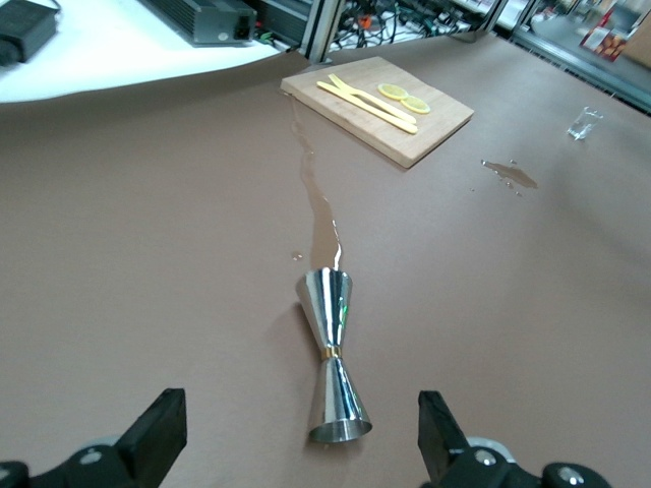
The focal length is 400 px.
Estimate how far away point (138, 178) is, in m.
0.380
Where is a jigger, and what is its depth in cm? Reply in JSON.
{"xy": [340, 417], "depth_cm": 26.1}
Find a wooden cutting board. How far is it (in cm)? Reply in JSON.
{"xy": [405, 147], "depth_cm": 56.7}
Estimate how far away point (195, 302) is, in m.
0.306
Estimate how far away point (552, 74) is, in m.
1.387
